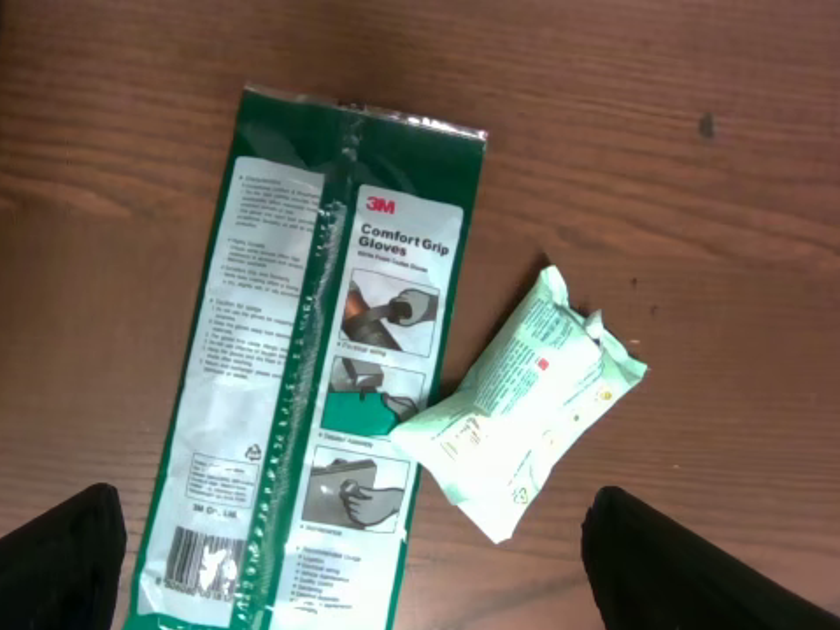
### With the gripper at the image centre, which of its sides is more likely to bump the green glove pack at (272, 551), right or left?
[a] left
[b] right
a

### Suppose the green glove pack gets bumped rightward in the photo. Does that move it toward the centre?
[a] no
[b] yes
b

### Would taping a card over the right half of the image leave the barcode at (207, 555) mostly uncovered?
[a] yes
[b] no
a

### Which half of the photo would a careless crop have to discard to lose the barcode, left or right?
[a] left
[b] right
a

